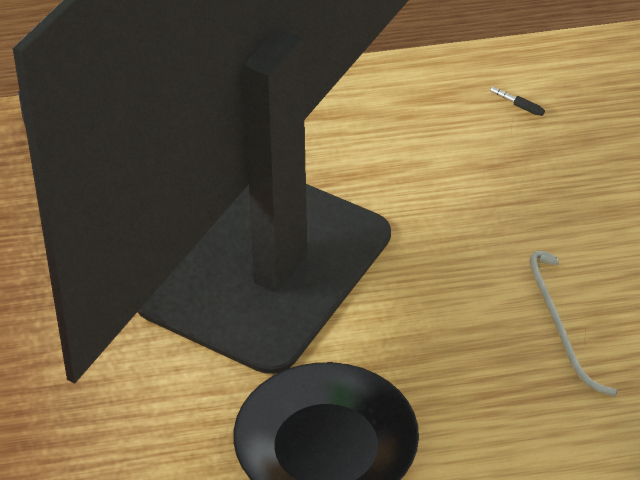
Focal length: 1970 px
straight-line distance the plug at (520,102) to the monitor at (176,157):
0.52 metres
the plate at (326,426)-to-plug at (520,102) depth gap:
0.27 metres
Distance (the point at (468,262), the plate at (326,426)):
0.24 metres
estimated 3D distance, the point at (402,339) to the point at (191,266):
0.21 metres
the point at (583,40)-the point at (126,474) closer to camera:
the point at (126,474)
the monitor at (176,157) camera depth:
1.59 metres
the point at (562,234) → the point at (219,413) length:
0.39 metres
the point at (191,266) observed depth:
1.85 metres
